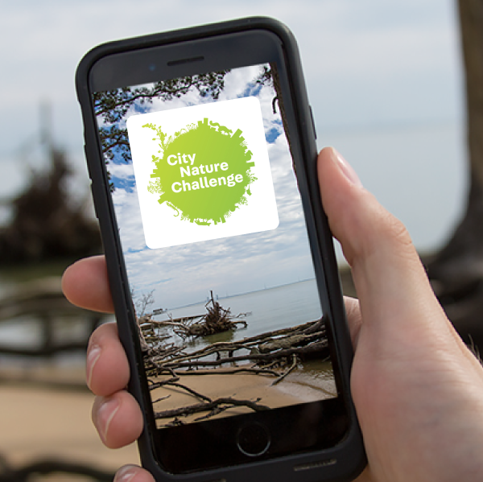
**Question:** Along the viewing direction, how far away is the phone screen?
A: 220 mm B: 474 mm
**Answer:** A

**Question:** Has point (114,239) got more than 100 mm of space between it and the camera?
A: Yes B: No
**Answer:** A

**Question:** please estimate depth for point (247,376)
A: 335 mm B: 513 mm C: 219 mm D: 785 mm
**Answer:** C

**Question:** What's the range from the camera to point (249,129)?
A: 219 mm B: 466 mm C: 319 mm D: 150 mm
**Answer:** A

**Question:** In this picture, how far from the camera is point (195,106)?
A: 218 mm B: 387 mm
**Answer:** A

